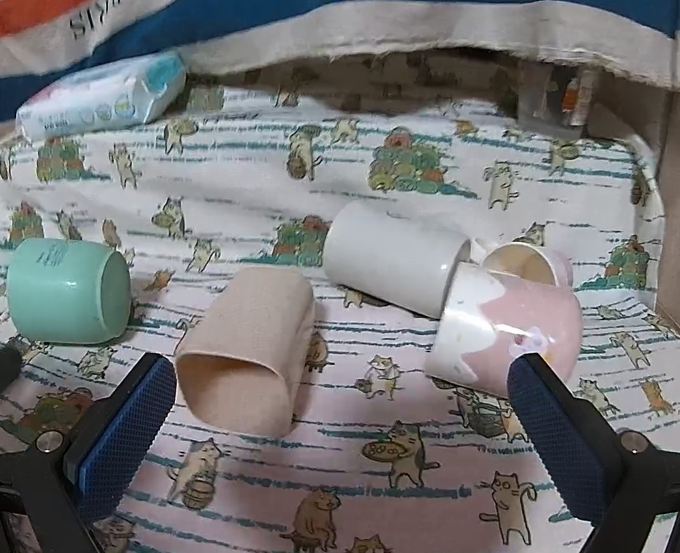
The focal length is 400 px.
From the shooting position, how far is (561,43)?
25.1 cm

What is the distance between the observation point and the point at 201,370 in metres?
0.269

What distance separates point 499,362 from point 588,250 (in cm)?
27.1

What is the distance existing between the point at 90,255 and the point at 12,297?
0.080m

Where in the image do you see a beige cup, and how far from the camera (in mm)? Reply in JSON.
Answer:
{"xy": [249, 345], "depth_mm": 219}

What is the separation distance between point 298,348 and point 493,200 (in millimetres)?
256

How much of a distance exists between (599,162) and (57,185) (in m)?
0.621

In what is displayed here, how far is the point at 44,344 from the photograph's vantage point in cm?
28.9

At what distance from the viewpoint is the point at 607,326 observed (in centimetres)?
33.1

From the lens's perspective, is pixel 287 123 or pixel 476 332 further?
pixel 287 123

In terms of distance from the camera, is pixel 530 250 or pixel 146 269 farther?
pixel 146 269

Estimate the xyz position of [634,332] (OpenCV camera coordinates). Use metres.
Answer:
(0.293, 0.063, 0.318)

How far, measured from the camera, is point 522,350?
0.220 metres

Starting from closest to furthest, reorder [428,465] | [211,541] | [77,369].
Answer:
1. [211,541]
2. [428,465]
3. [77,369]

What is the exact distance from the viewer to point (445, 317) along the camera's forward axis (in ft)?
0.772

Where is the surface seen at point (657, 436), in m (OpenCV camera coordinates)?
(0.235, 0.128, 0.211)

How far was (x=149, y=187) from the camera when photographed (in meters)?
0.390

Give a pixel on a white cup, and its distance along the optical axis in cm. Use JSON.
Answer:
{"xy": [392, 260], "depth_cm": 32.6}

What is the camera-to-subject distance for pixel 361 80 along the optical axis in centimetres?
46.2
